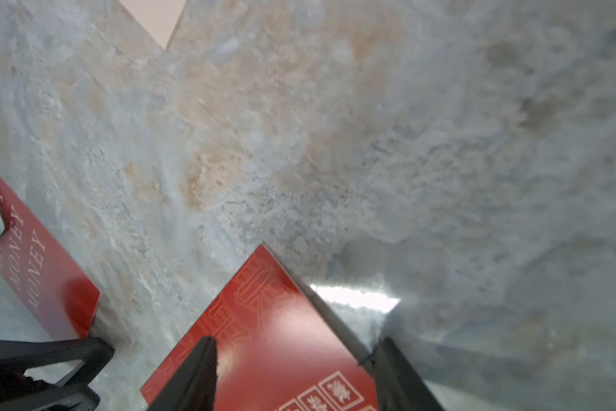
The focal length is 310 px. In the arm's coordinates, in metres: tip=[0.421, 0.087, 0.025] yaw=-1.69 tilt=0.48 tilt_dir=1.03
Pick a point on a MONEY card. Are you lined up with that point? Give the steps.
MONEY card: at (36, 264)
Spot straight below the gripper: (319, 324)
Error right in the picture ≈ -0.192 m
Error up in the picture ≈ -0.028 m (measured parallel to the ground, though from here the point appears above the landing spot)
Picture right, in the arm's axes = (cos(yaw), sin(yaw)) = (cos(-1.69), sin(-1.69)) = (-0.119, -0.993)
Picture up, in the arm's axes = (-sin(yaw), cos(yaw)) = (0.993, -0.119)
Move = error right × picture right + error up × picture up = -0.192 × (-0.119, -0.993) + (-0.028) × (0.993, -0.119) = (-0.005, 0.194) m
Target = tip + move = (0.421, 0.087) + (-0.005, 0.194) = (0.416, 0.281) m
Distance to move = √((-0.005)² + 0.194²) = 0.194 m
Lined up (within 0.02 m)? 0.194 ≥ 0.02, so no
